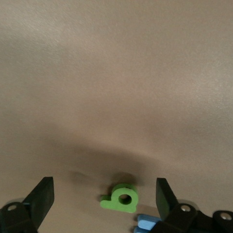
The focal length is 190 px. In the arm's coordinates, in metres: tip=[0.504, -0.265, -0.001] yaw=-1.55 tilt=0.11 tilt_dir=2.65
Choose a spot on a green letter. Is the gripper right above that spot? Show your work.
Green letter: at (121, 198)
Spot straight below the gripper: (105, 185)
Offset right in the picture ~ 0.014 m
Offset up in the picture ~ -0.011 m
Picture right, in the arm's axes = (cos(yaw), sin(yaw)) = (cos(-1.55), sin(-1.55)) = (0.021, -1.000)
Picture up, in the arm's axes = (-sin(yaw), cos(yaw)) = (1.000, 0.021)
Move = offset right * picture right + offset up * picture up = 0.014 * (0.021, -1.000) + (-0.011) * (1.000, 0.021) = (-0.011, -0.014) m
New position = tip + move = (0.504, -0.265) + (-0.011, -0.014) = (0.493, -0.279) m
Length of the move = sqrt((-0.011)**2 + (-0.014)**2) = 0.018 m
Lined up (within 0.02 m)? 0.018 < 0.02, so yes
